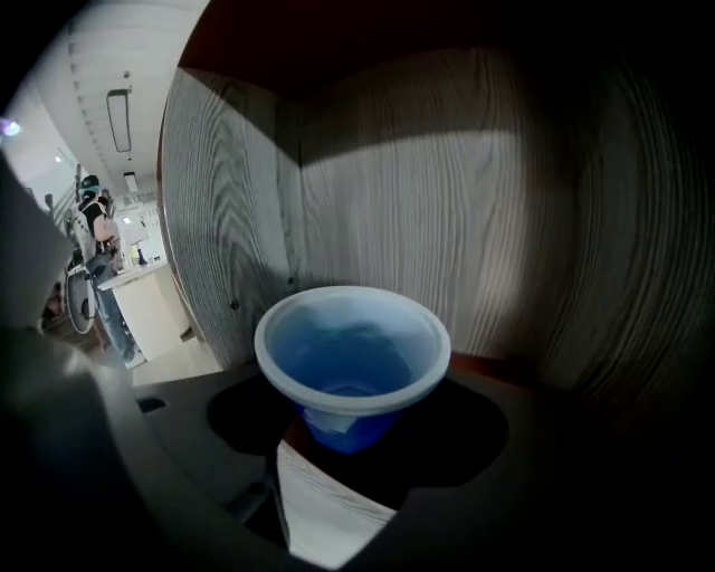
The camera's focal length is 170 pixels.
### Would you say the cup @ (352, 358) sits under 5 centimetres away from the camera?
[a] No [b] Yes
a

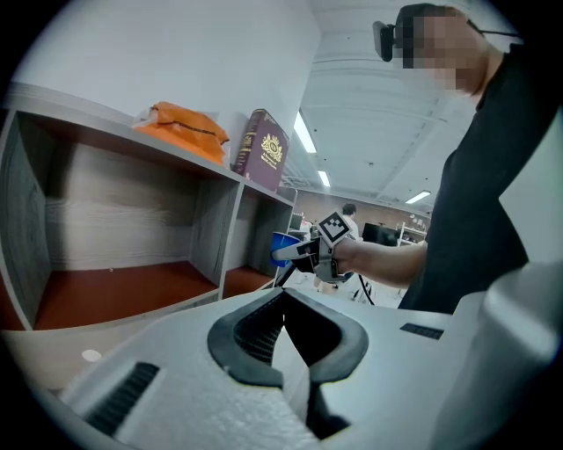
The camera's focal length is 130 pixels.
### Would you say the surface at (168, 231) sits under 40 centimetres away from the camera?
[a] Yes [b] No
a

